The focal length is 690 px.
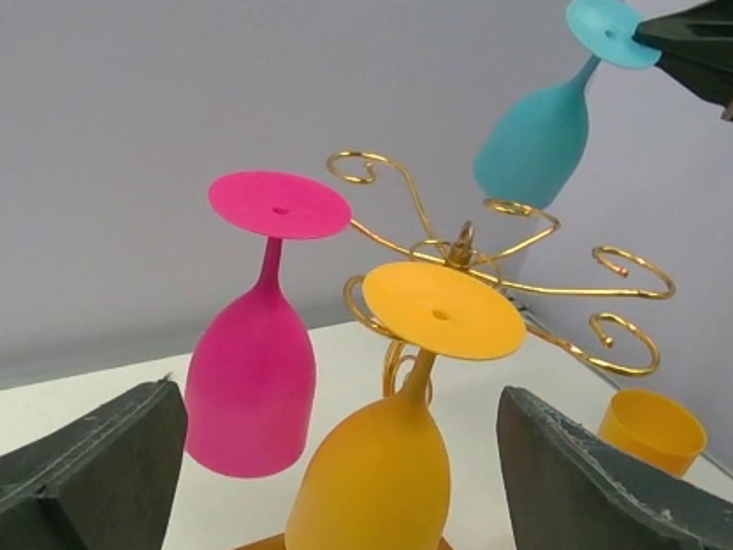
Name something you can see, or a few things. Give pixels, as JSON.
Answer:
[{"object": "yellow glass", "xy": [378, 480]}]

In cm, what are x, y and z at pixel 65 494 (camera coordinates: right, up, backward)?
(-4.0, -2.9, -8.9)

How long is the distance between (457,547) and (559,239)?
573 millimetres

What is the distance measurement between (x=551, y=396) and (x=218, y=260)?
0.447m

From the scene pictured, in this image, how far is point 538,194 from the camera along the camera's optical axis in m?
0.589

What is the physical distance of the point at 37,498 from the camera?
0.083 metres

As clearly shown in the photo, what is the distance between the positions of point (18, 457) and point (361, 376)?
0.735 m

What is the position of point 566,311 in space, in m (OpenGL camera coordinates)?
(0.310, -0.058, -1.067)

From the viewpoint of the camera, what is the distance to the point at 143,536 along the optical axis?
0.120 m

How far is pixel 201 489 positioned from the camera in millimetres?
621

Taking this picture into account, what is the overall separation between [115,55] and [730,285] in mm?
747

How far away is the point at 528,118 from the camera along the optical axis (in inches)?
22.09

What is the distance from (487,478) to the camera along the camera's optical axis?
28.17 inches

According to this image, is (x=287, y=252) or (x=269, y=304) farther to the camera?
(x=287, y=252)

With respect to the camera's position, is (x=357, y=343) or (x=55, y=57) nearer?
(x=55, y=57)

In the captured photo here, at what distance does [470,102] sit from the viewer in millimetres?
881

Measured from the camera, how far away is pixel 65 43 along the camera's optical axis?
582mm

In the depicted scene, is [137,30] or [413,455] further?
[137,30]
